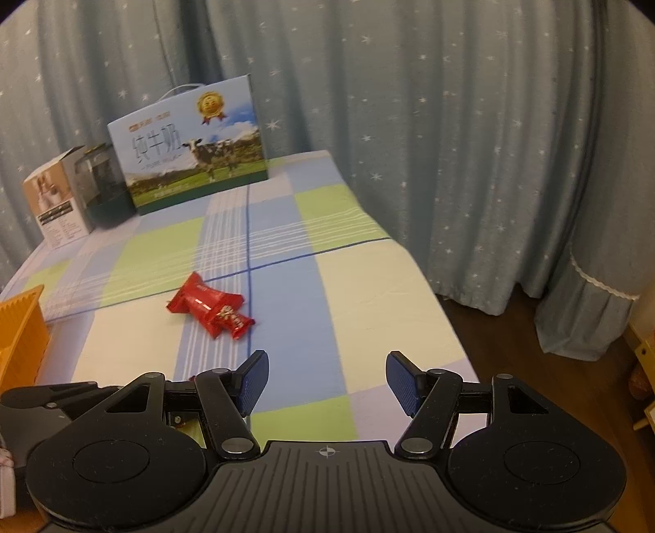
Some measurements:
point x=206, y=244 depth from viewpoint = 16 in.
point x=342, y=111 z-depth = 26 in.
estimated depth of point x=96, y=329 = 12 in.
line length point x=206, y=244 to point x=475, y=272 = 40 in.
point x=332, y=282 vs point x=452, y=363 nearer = Point x=452, y=363.
